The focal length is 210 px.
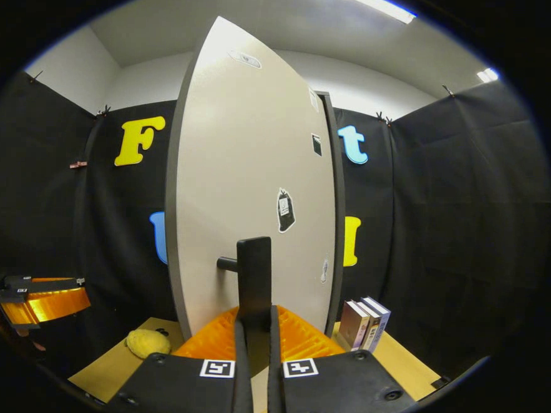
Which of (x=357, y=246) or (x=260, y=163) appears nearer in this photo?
(x=260, y=163)

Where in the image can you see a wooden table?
(412, 365)

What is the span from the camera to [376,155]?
114.3 centimetres

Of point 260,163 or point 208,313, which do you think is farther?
point 260,163

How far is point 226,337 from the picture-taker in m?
0.086

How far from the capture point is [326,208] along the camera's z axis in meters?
0.367

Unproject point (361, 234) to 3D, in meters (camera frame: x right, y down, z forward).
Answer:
(0.509, 0.182, 1.089)

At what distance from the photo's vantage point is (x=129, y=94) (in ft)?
2.874

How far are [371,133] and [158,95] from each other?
4.620 ft

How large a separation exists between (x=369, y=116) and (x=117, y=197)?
5.568 feet

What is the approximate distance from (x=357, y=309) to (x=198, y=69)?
814 millimetres

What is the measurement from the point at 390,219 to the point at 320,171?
103.1cm

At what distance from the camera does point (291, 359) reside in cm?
6.6

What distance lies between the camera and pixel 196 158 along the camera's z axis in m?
0.131

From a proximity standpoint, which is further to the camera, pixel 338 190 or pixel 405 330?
pixel 405 330

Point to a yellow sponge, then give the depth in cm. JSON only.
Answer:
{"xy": [147, 344], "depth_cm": 42.0}

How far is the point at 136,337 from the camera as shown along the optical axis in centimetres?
42.6

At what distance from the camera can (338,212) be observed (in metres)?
0.415

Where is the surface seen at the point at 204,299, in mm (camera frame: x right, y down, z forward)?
(-50, 75, 123)
